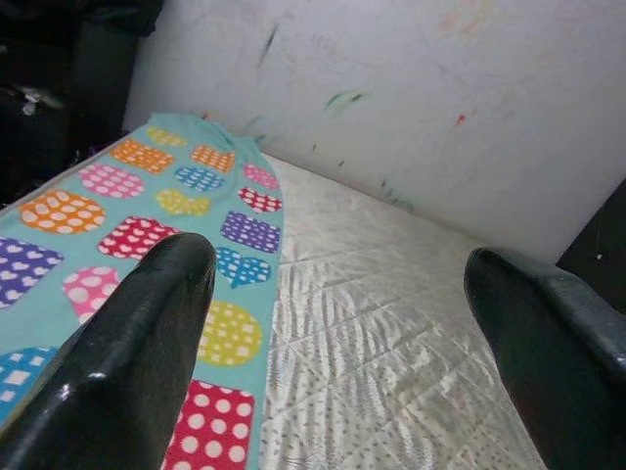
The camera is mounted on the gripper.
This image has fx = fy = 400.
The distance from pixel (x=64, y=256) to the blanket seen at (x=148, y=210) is 219 millimeters.
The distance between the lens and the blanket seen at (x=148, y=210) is 806 millimeters.
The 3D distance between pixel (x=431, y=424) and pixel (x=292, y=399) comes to 235 millimeters.
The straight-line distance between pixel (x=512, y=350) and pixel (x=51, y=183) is 856 millimeters.
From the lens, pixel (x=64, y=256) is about 609 millimeters away.
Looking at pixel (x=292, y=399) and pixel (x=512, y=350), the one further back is pixel (x=292, y=399).
